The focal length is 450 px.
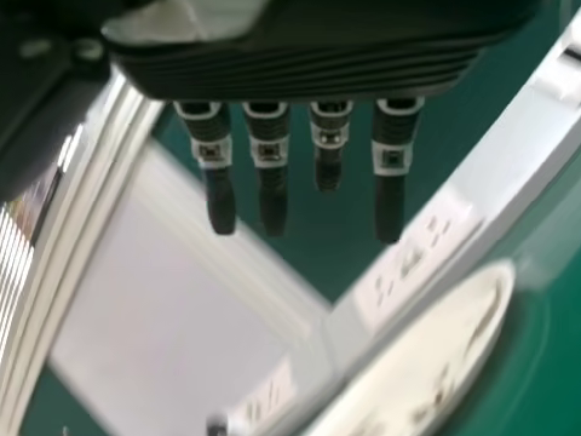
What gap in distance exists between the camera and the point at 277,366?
79.2 cm

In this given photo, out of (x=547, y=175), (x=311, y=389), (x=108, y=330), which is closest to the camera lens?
(x=547, y=175)

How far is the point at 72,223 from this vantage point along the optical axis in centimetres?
93.0

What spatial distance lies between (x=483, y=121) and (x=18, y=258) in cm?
106.2

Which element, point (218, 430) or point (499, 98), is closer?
point (499, 98)

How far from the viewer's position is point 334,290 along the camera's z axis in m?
0.716

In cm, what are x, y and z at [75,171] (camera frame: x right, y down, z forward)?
(-45.0, -9.8, 89.6)

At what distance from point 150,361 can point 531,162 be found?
2.701ft

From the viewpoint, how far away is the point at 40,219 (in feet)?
3.197

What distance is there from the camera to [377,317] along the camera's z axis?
2.009 ft

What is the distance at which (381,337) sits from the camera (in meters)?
0.596

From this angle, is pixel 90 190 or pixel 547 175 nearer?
pixel 547 175

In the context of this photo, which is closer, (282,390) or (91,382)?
(282,390)

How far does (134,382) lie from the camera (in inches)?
38.10

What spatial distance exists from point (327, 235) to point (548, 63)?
1.311 ft

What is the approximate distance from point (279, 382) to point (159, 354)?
312mm

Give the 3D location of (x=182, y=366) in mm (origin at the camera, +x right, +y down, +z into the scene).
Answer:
(-222, 305, 894)

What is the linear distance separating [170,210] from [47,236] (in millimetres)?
372

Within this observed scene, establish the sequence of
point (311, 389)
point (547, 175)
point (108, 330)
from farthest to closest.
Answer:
1. point (108, 330)
2. point (311, 389)
3. point (547, 175)

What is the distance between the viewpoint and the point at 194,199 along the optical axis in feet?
2.613

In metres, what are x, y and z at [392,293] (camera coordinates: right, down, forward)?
(0.138, 0.102, 0.600)

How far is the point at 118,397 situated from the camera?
1.011m

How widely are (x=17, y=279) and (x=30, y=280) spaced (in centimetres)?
4.9
